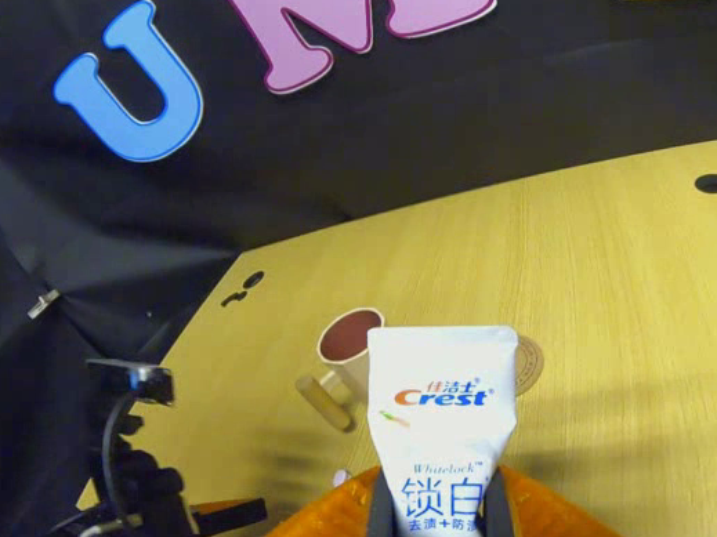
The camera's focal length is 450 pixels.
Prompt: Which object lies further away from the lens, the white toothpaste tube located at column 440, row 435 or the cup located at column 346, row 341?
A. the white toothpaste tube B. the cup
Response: B.

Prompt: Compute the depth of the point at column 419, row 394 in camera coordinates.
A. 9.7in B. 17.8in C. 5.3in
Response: C.

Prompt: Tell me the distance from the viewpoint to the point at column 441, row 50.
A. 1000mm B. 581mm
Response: B.

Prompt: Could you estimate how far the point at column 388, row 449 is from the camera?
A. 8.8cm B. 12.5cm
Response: B.

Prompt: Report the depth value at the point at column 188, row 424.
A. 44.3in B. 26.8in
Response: B.

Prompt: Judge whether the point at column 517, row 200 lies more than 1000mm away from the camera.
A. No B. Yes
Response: A.

